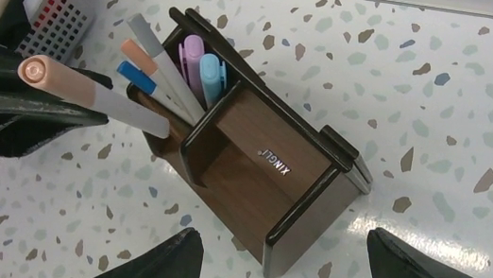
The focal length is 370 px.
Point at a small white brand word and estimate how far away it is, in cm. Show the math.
Pixel: (265, 154)
Edge pixels: (261, 150), (288, 172)
Apparent size = √((288 - 261)² + (172 - 150)²) = 35 px
Actual size ≈ 2.7 cm
Depth = focal length · actual size / apparent size = 370 · 2.7 / 35 = 28.5 cm
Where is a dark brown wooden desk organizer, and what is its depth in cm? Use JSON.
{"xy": [229, 165], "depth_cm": 32.7}
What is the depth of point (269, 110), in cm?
27.9
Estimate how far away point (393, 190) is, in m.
0.37
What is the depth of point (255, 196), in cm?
31.6
